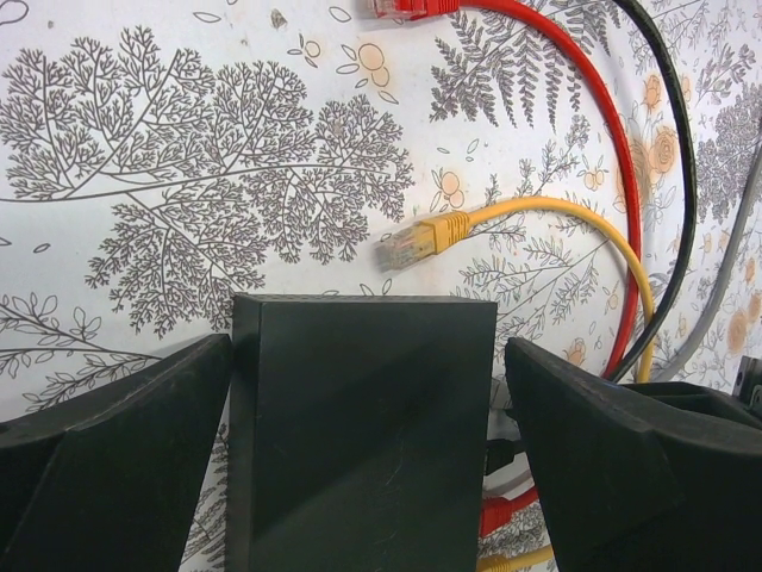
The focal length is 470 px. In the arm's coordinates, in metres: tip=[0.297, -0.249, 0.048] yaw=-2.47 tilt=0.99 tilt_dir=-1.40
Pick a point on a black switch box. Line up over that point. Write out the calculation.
Black switch box: pixel (361, 393)
Where the gripper would land: (356, 344)
Gap right in the image ≈ 0.003 m
Gap up in the image ≈ -0.017 m
Image right, in the arm's axes = (cos(yaw), sin(yaw)) = (cos(-2.47), sin(-2.47)) = (-0.783, -0.622)
Image up, in the arm's axes = (-sin(yaw), cos(yaw)) = (0.622, -0.783)
Move = gap right * image right + gap up * image up = 0.003 * (-0.783, -0.622) + (-0.017) * (0.622, -0.783) = (-0.013, 0.011) m
Goal = tip + move = (0.297, -0.249) + (-0.013, 0.011) = (0.284, -0.238) m
Length of the move = sqrt((-0.013)^2 + 0.011^2) = 0.017 m
Lined up before moving (within 0.02 m)? 0.017 < 0.02, so yes
